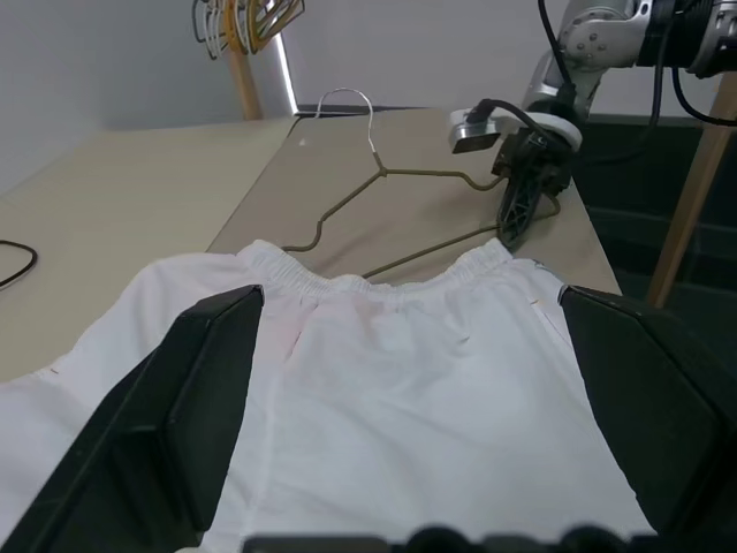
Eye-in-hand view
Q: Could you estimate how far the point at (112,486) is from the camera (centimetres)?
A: The z-distance from the camera to the point at (112,486) is 5.9 centimetres.
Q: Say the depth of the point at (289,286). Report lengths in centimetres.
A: The point at (289,286) has a depth from the camera of 39.1 centimetres.
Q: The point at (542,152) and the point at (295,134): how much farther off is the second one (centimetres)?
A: The range offset of the point at (295,134) beyond the point at (542,152) is 33.5 centimetres.
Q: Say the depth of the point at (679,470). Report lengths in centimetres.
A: The camera's distance to the point at (679,470) comes out to 6.6 centimetres.
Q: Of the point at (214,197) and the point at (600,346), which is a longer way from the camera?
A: Between the point at (214,197) and the point at (600,346), the one lying at greater depth is the point at (214,197).
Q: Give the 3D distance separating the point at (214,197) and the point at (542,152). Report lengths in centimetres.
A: The straight-line distance between the point at (214,197) and the point at (542,152) is 40.1 centimetres.
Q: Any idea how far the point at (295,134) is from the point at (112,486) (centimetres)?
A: The point at (295,134) and the point at (112,486) sit about 73.0 centimetres from each other.
